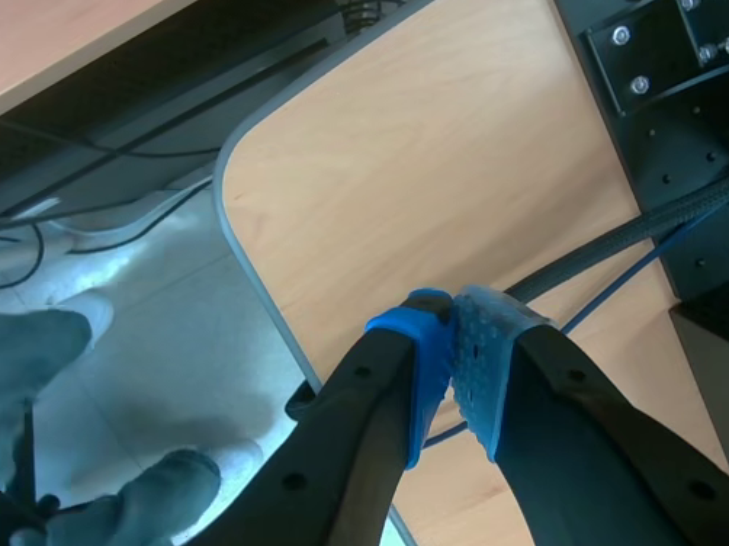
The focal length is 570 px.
Q1. How far does the camera sit from the surface at (x=240, y=273)? (Unit: millimeters)
A1. 1123 mm

Q2. Between the wooden desk near (x=411, y=195) and the surface at (x=539, y=437), how far is it? (Unit: millimeters)
A2. 279 mm

Q3. Camera distance of the surface at (x=590, y=151)? (Unit: millimeters)
A3. 353 mm

Q4. How far is the surface at (x=64, y=400) away from the surface at (x=408, y=112)? (Unit: millimeters)
A4. 1109 mm

Q5. So how far is the surface at (x=638, y=209) from the surface at (x=240, y=273)? (Unit: millimeters)
A5. 871 mm

Q6. Could you work out the distance between the surface at (x=590, y=151) and the surface at (x=333, y=471)? (Unit: millimeters)
A6. 334 mm

Q7. distance camera the wooden desk near (x=411, y=195)
(Unit: millimeters)
A7. 361 mm

